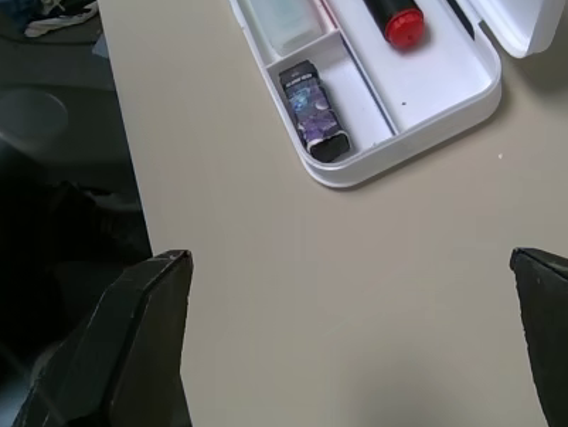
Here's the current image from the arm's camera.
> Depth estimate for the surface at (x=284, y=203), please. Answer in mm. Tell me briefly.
234 mm, roughly.
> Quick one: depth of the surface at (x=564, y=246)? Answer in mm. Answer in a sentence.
It's about 191 mm away.
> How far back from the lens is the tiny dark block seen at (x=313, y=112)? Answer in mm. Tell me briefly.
About 230 mm from the camera.
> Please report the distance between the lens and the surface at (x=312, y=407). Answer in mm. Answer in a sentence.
It's roughly 198 mm from the lens.
